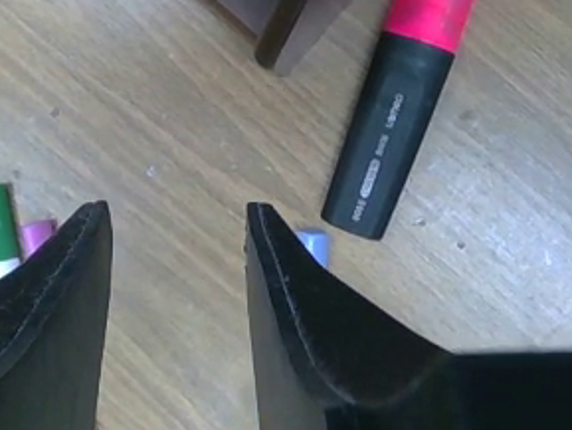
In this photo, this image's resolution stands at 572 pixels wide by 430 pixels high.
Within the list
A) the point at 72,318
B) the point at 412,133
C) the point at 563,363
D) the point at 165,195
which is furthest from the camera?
the point at 165,195

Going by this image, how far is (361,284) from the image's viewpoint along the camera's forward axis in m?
0.30

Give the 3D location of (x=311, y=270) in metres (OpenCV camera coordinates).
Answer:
(0.003, 0.007, 0.110)

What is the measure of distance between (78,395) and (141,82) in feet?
0.67

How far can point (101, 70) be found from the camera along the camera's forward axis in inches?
11.84

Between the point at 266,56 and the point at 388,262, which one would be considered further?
the point at 388,262

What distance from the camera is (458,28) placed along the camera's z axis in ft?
0.91

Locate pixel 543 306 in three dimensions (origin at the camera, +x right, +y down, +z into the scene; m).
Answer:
(0.093, 0.032, 0.299)

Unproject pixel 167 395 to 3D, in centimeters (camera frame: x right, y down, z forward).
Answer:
(-4.7, 7.0, 31.1)

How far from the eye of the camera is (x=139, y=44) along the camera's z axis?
299 mm

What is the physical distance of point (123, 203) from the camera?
1.001 ft

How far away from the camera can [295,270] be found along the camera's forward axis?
0.11 metres

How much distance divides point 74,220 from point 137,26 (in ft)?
0.59

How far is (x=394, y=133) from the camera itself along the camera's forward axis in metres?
0.28

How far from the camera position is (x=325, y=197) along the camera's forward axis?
0.29 m

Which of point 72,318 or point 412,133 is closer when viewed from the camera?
point 72,318

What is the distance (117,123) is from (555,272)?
17.3 cm

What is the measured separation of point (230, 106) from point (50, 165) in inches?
3.02

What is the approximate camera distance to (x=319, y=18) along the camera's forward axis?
0.25m

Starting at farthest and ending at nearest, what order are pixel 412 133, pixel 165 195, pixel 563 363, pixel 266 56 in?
pixel 165 195 > pixel 412 133 > pixel 266 56 > pixel 563 363

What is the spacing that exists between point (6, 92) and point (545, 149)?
209 mm

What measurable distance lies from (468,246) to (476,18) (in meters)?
0.08

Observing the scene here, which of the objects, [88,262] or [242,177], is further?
[242,177]
